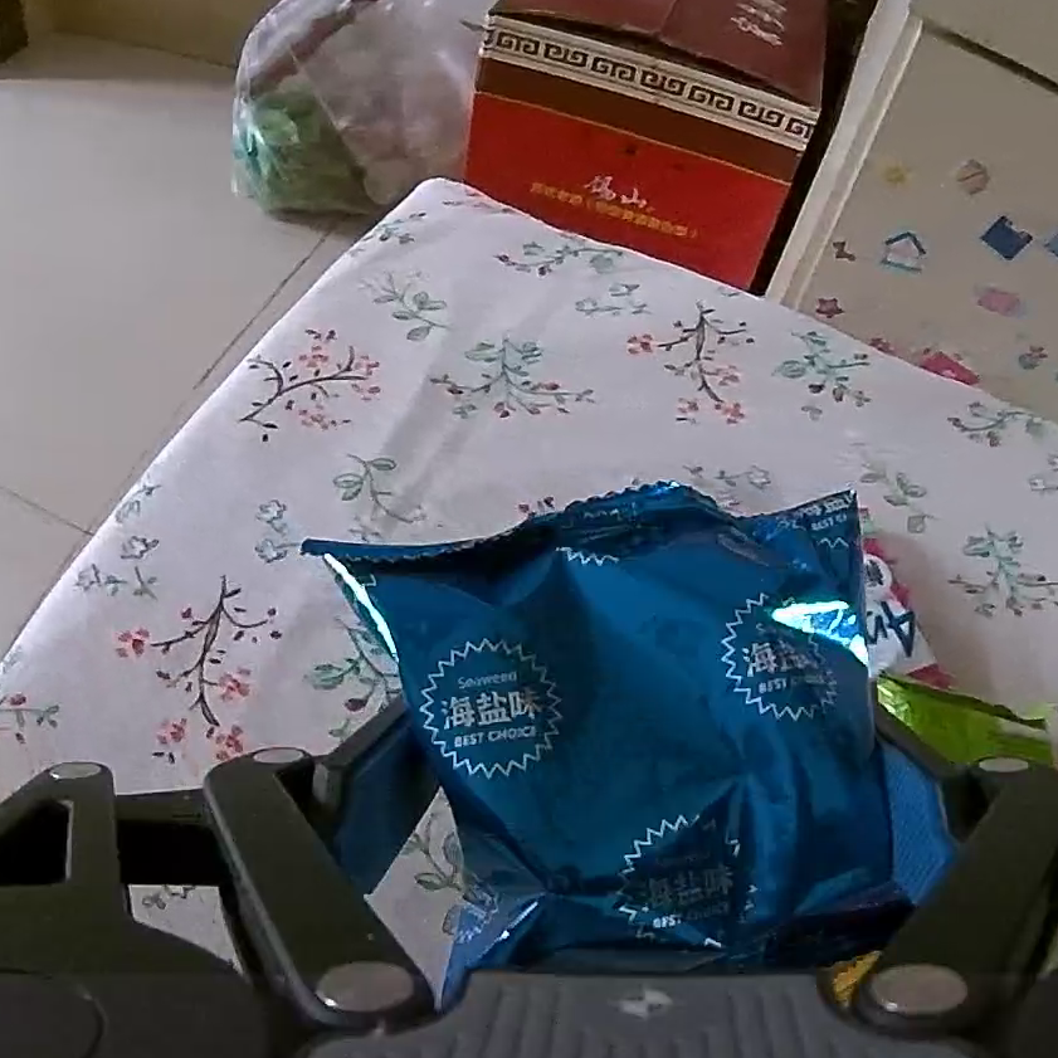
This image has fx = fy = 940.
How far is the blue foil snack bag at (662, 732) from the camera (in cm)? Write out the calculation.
Real span ≈ 6.0 cm
Edges: (430, 760), (871, 707)
Apparent span = √((871 − 430)² + (760 − 707)²) = 444 px
Depth = focal length × real span / apparent span = 940 × 6.0 / 444 = 12.7 cm
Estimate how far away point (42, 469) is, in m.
0.573
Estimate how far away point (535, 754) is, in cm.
11.9
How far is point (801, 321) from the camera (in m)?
0.382
